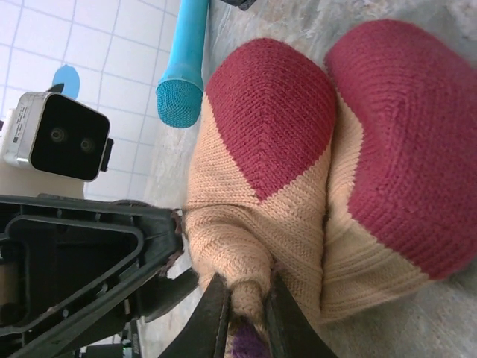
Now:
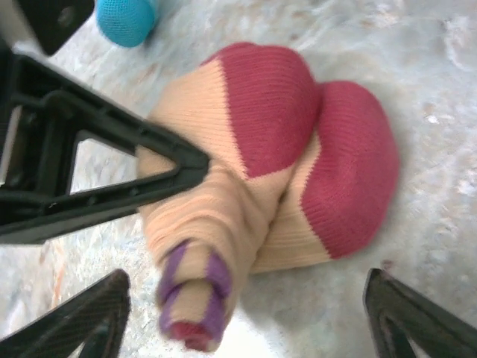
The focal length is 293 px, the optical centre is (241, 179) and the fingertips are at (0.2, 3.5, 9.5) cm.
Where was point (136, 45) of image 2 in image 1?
[194, 122]
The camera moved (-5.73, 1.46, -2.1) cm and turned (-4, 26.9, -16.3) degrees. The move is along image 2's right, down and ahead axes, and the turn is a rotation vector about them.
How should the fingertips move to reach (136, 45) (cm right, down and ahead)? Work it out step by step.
Same point in image 1: (194, 122)
Lens distortion: small
Corrected for the turn = (194, 122) rotated by (4, -26.9, 16.3) degrees = (55, 50)
Disparity in x = 55 - 136 = -81 px
Pixels from centre = 55 - 241 = -186 px
Depth = (focal length * move right - pixels from centre * move ahead) / disparity = (293 * (-5.73) - (-186) * (-2.1)) / (-81) = (-1678.89 - 390.6) / (-81) = -2069.49 / (-81) = 25.5 cm
Right of the camera ≈ -9.3 cm
Down from the camera ≈ -11.8 cm
From the fingertips = (right, down, depth) - fingertips = (-9.3, -11.8, 25.5) - (0.2, 3.5, 9.5) = (-9.5, -15.3, 16.0) cm
Between the fingers? no
